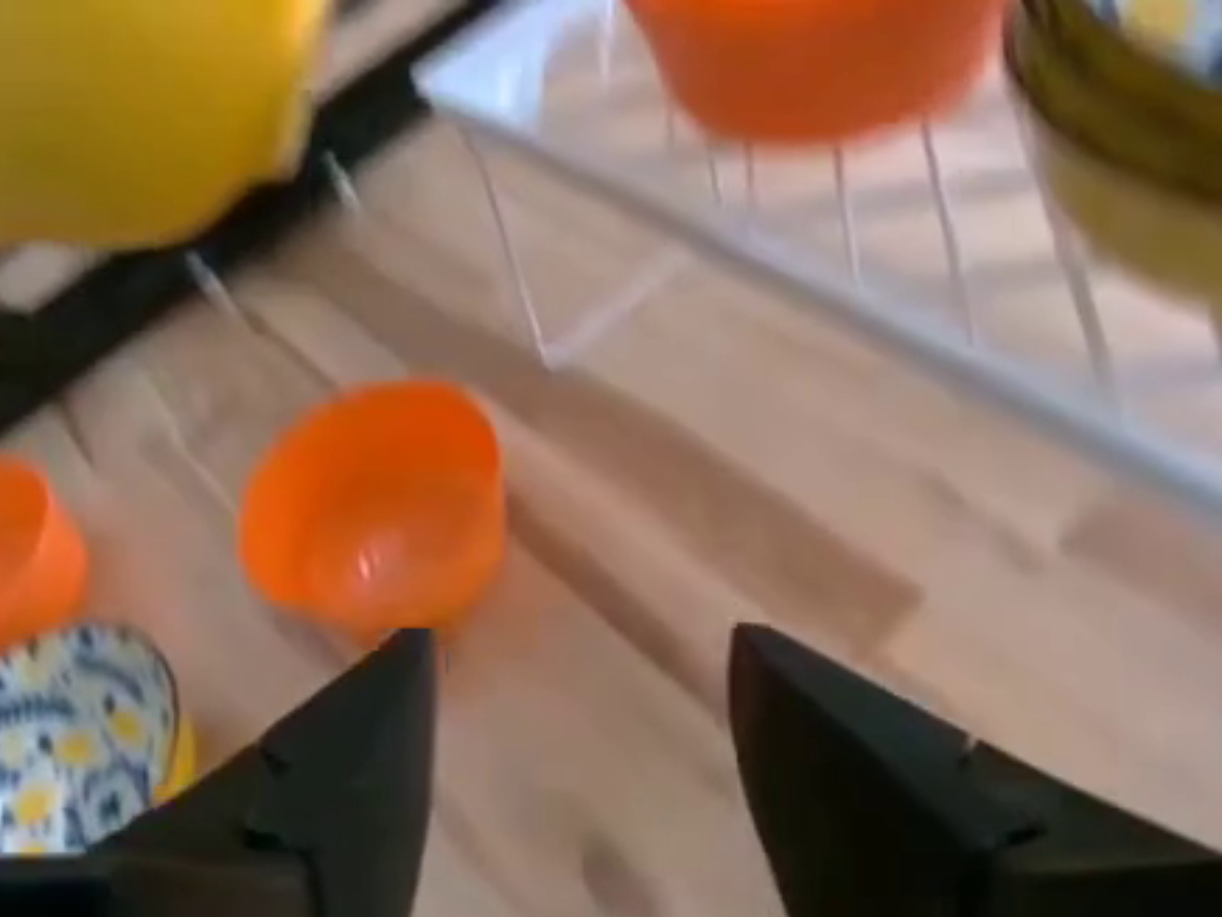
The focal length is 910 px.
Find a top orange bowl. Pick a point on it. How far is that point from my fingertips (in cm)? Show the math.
Where the fingertips would meet: at (598, 658), depth ≈ 10.9 cm
Top orange bowl: at (791, 71), depth ≈ 23.4 cm
Ahead = object depth - fingertip depth = 23.4 - 10.9 = 12.5 cm
Right of the fingertips ≈ 6.2 cm
Down from the fingertips ≈ -13.0 cm
Distance = sqrt(ahead^2 + right^2 + down^2) = sqrt(12.5^2 + 6.2^2 + (-13.0)^2) = 19.1 cm
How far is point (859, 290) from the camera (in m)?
0.224
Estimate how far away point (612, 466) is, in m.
0.407
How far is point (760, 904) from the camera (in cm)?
28.9
